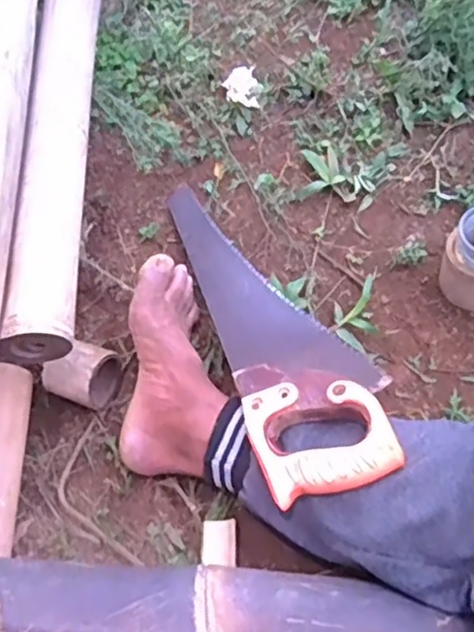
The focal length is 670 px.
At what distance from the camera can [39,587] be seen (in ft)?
1.740

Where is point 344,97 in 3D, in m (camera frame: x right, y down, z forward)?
(0.147, -0.299, 0.892)

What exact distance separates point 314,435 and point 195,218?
32.8 centimetres

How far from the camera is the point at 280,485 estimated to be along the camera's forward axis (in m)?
0.552

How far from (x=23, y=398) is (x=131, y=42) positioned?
1.754 ft

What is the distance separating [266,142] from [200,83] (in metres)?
0.131

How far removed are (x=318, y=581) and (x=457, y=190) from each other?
501 mm

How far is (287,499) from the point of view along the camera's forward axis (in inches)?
21.61

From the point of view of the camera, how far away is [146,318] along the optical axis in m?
0.680

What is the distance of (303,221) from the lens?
32.51 inches

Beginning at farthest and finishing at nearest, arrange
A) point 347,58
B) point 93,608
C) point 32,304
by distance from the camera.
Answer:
point 347,58 > point 32,304 > point 93,608

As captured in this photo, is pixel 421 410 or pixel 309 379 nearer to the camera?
pixel 309 379

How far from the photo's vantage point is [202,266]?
750 mm

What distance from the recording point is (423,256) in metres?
0.783

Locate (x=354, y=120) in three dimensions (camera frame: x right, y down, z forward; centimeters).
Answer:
(15.9, -26.5, 88.2)

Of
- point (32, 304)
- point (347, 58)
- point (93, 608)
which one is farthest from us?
point (347, 58)

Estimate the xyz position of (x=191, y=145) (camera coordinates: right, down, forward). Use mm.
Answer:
(-61, -227, 873)

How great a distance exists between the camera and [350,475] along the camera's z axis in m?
0.533

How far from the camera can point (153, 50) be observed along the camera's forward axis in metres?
0.936

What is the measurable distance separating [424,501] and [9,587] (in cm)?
32.3

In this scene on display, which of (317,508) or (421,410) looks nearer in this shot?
(317,508)

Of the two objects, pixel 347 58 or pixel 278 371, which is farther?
pixel 347 58

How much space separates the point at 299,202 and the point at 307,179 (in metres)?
0.042
